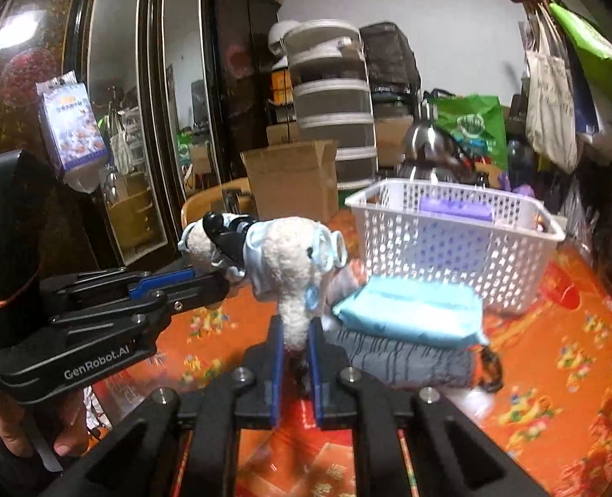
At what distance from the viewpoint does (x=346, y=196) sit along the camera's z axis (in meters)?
0.714

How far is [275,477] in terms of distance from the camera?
0.455ft

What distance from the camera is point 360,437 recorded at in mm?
53

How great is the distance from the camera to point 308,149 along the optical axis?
0.543m

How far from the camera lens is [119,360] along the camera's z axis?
0.235 feet

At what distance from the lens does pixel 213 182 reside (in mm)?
1549

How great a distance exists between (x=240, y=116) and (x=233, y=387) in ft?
4.052

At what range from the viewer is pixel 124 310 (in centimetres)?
8.3

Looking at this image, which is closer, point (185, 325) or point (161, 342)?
point (161, 342)

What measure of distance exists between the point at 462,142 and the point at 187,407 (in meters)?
1.191

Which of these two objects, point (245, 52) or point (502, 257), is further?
point (245, 52)

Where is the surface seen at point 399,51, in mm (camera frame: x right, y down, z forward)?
(416, -854, 815)

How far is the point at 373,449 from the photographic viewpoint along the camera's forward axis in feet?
0.150

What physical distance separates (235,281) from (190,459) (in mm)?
108

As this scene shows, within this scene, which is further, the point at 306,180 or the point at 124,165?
the point at 124,165

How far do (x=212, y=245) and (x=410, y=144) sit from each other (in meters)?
0.501

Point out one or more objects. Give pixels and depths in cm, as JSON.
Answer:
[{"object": "light blue packet", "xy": [410, 312], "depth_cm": 22.4}, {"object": "grey knit glove", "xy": [405, 363], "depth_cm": 18.3}, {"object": "dark cabinet", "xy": [150, 116], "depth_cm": 68.9}]

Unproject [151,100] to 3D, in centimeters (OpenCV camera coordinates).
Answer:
(-53.2, -52.9, 67.0)
